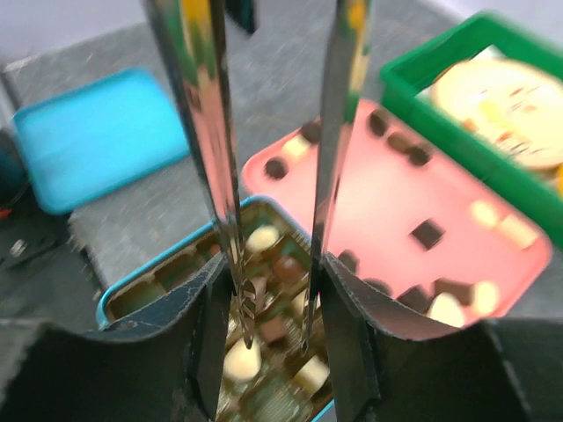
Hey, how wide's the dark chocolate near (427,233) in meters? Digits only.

0.026

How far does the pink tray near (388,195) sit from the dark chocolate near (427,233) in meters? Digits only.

0.065

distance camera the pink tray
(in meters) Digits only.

0.409

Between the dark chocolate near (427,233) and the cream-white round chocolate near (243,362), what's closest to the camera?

cream-white round chocolate

